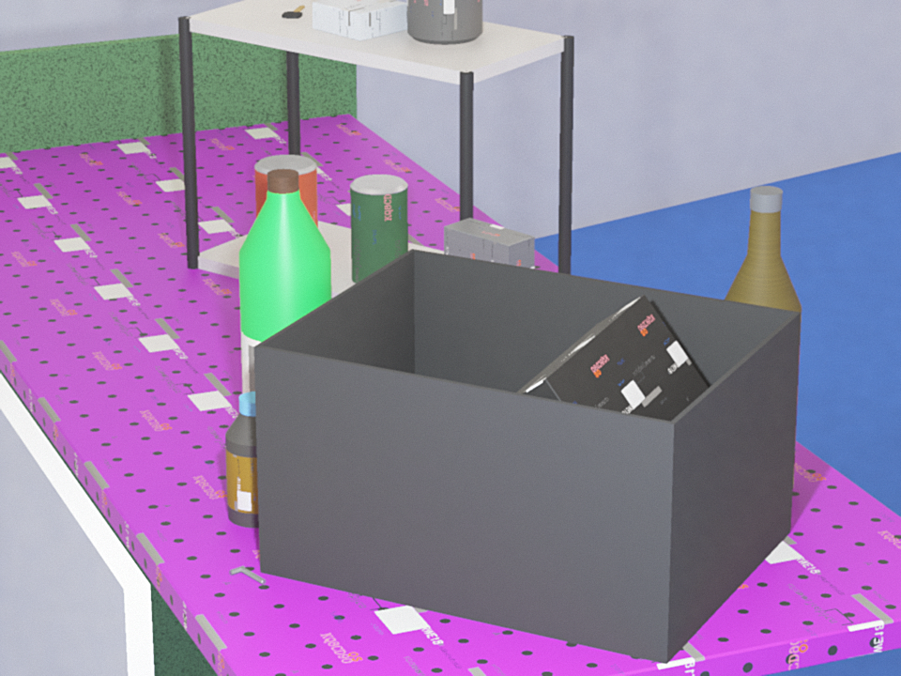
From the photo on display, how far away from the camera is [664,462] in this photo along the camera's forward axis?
226.7 centimetres

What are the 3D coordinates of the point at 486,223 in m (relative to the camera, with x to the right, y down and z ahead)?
(0.038, -0.121, 2.910)

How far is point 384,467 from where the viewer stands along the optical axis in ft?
7.867

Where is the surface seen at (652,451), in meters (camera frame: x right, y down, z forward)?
(0.167, 0.093, 2.269)

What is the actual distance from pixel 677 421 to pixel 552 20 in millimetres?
3888

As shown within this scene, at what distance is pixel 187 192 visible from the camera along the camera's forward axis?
325.2 centimetres

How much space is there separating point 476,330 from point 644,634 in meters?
0.443

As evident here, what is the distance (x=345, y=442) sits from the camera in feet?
7.902

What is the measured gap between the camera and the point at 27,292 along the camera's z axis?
320.9cm

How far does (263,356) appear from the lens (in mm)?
2420

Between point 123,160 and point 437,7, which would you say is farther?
point 123,160

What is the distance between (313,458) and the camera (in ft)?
7.974

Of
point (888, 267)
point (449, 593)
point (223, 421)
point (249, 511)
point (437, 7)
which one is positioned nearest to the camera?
point (449, 593)

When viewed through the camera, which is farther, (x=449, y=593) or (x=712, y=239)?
(x=712, y=239)

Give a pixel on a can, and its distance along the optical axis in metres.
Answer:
(377, 222), 3.136 metres

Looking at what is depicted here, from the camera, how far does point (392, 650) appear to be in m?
2.354

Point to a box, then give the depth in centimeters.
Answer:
[359,18], 307.2 centimeters

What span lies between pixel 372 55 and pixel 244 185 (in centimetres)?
60.8

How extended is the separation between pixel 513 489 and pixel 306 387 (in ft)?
0.690
